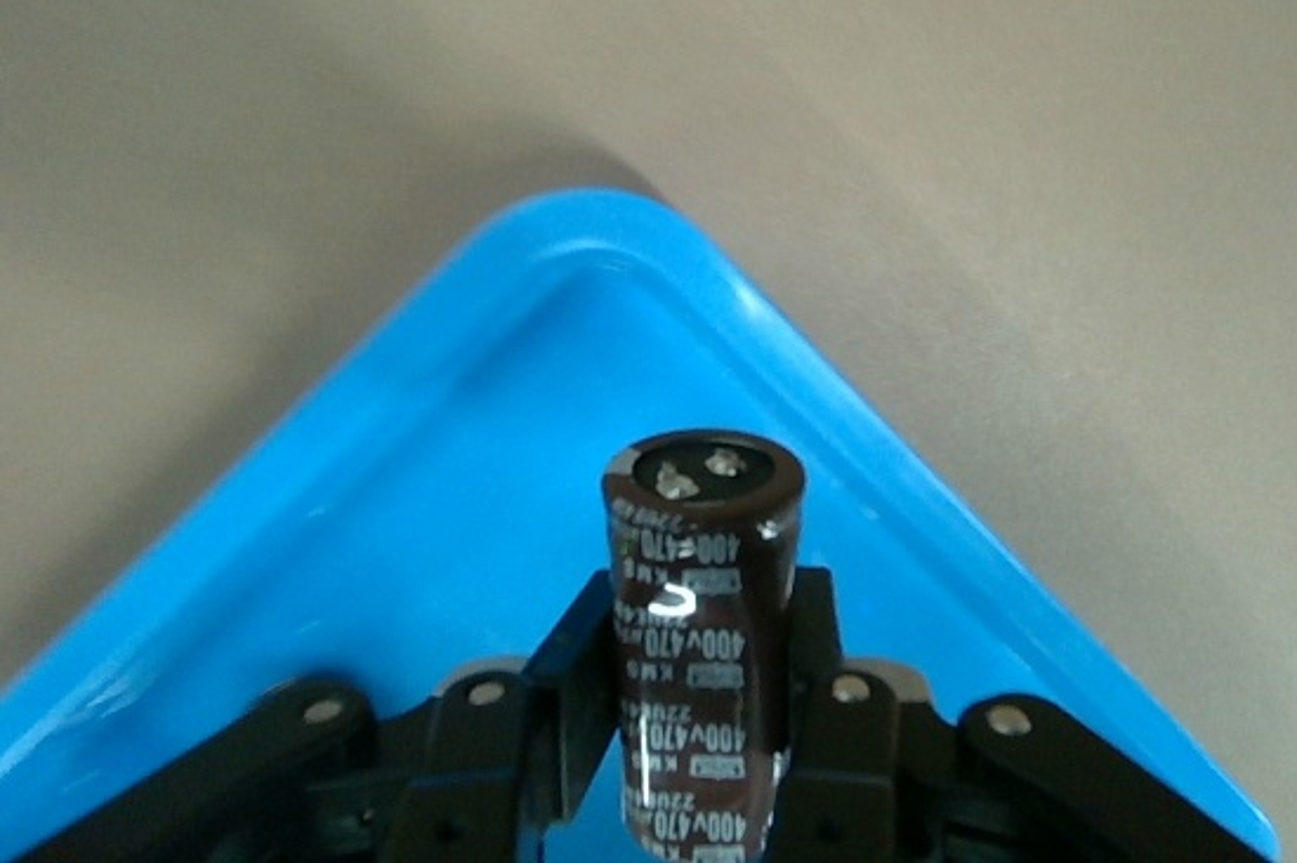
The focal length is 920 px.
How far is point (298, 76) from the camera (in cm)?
21.8
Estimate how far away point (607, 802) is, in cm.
28.5
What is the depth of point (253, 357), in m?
0.234
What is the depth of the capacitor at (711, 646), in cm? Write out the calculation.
Actual size ~ 2.4 cm
Edges: (619, 646), (786, 646)
Apparent size = 786 - 619 = 167 px
Distance = focal length * actual size / apparent size = 920 * 2.4 / 167 = 13.2 cm
